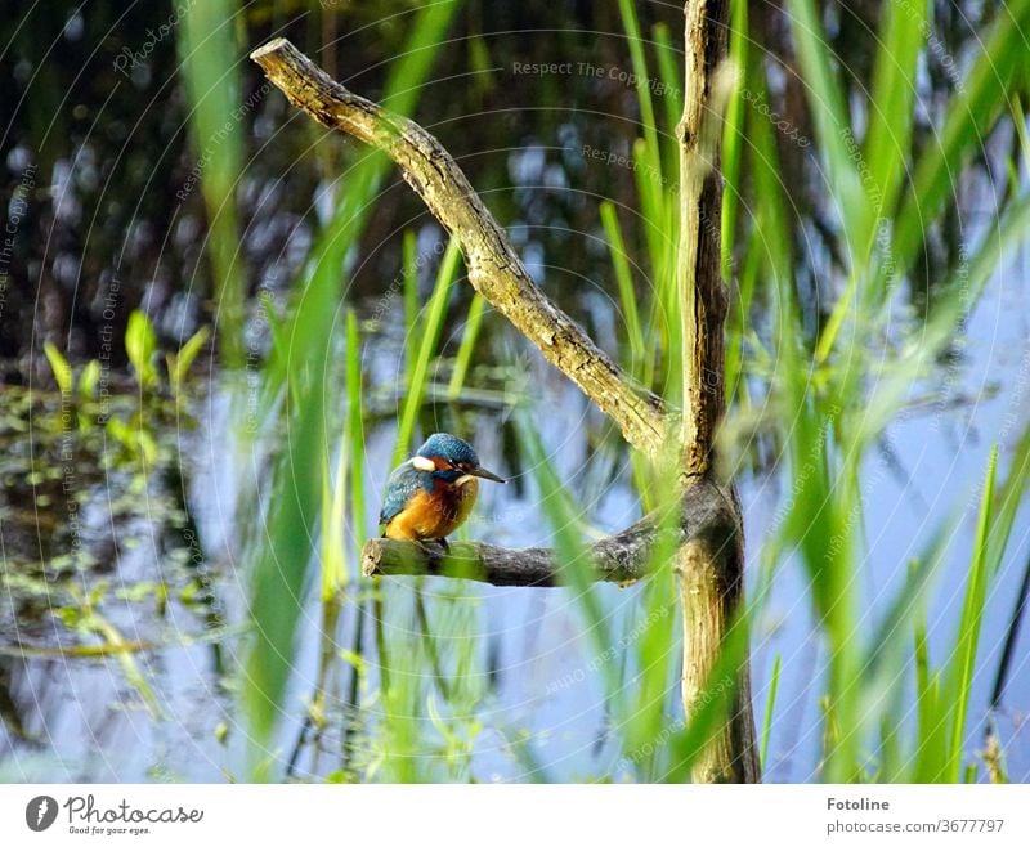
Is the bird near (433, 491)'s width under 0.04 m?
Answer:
No
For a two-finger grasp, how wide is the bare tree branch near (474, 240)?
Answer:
I'd say 0.03 m.
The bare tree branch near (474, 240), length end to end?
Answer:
My estimate is 0.44 m.
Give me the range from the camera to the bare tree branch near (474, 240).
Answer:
Approximately 1.40 m.
